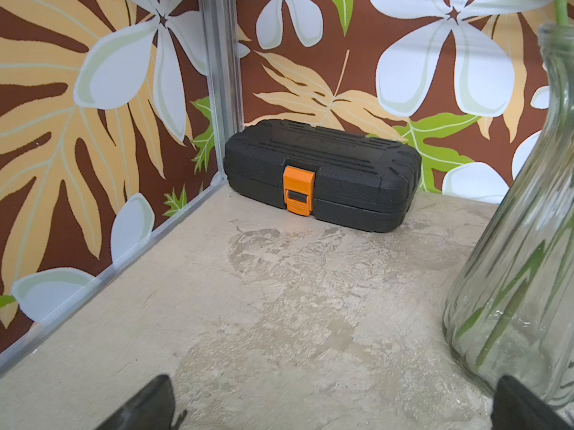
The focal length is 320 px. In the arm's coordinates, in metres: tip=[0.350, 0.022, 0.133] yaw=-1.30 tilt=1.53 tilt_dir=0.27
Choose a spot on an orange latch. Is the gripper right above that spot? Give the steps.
Orange latch: pixel (298, 190)
Where the gripper would land: below the image
Gap right in the image ≈ -0.036 m
Gap up in the image ≈ 0.283 m
Image right, in the arm's axes = (cos(yaw), sin(yaw)) = (cos(-1.30), sin(-1.30)) = (0.267, -0.964)
Image up, in the arm's axes = (-sin(yaw), cos(yaw)) = (0.964, 0.267)
Move = gap right · image right + gap up · image up = -0.036 · (0.267, -0.964) + 0.283 · (0.964, 0.267) = (0.263, 0.110) m
Goal = tip + move = (0.350, 0.022) + (0.263, 0.110) = (0.613, 0.132) m
Length of the move = √(0.263² + 0.110²) = 0.285 m
Lined up (within 0.02 m)? 0.285 ≥ 0.02, so no
